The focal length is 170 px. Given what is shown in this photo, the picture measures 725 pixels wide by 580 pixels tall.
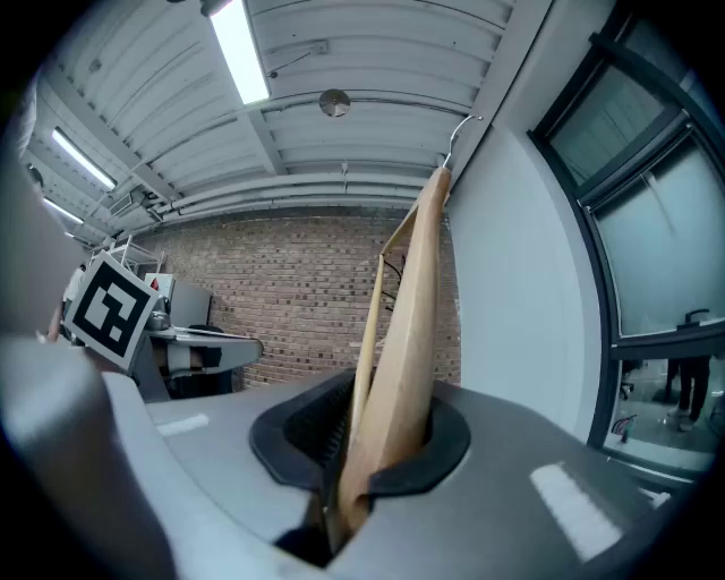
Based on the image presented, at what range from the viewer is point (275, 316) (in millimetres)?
1478

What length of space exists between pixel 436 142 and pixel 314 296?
6.103 feet

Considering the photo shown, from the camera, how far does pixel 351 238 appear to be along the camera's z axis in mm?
1658

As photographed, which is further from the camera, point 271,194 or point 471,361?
point 271,194

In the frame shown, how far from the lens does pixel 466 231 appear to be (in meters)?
1.420

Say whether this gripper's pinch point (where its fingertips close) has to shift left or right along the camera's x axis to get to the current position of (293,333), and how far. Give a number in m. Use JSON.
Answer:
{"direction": "left", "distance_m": 0.634}

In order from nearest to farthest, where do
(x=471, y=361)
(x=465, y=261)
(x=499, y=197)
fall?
(x=499, y=197) → (x=471, y=361) → (x=465, y=261)

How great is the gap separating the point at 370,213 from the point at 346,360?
148.0 cm

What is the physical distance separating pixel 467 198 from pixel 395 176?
0.703 metres

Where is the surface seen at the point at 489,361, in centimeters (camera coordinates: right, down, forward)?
(91.3, 52.8, 103.8)

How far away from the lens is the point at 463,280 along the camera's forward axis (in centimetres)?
146.4

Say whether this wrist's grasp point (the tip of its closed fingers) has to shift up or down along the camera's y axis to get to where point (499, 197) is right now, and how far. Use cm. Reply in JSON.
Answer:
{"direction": "up", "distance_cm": 72.1}

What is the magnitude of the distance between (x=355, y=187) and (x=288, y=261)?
0.957 metres

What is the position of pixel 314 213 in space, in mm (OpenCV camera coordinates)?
(-550, -827, 1721)

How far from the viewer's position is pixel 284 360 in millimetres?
1395

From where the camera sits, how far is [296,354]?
55.58 inches

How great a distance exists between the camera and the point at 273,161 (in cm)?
133.5

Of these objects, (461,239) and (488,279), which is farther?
(461,239)

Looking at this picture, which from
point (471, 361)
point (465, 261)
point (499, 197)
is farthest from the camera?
point (465, 261)

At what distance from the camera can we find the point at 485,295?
1.161 m

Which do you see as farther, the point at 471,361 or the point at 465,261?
the point at 465,261

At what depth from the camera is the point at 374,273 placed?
1583 millimetres

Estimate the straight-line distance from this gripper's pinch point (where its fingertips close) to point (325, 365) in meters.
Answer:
1.466

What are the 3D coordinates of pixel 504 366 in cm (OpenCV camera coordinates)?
(92.0, 50.6, 89.0)

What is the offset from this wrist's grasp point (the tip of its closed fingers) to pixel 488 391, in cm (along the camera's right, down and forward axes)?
(91.5, 69.4, 88.1)

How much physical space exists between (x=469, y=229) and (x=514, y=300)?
2.586 ft

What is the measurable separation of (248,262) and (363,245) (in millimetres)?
1216
